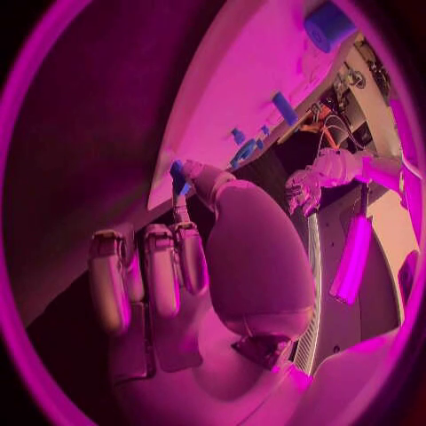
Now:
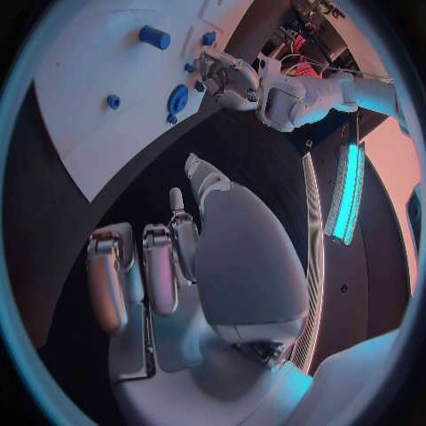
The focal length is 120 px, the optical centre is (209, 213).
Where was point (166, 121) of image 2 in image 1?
[229, 162]
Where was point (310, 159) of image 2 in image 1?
[315, 220]
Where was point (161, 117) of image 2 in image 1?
[229, 159]
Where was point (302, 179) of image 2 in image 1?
[306, 239]
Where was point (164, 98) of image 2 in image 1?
[240, 145]
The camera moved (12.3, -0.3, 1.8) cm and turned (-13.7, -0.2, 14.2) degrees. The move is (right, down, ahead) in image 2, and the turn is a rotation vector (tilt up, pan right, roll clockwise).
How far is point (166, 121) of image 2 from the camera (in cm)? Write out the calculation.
Same point in image 1: (229, 162)
Lens distortion: too large to triangulate
Depth ≈ 25.2 cm
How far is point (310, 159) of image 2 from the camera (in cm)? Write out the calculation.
Same point in image 1: (315, 220)
Lens distortion: too large to triangulate
Depth ≈ 175.2 cm
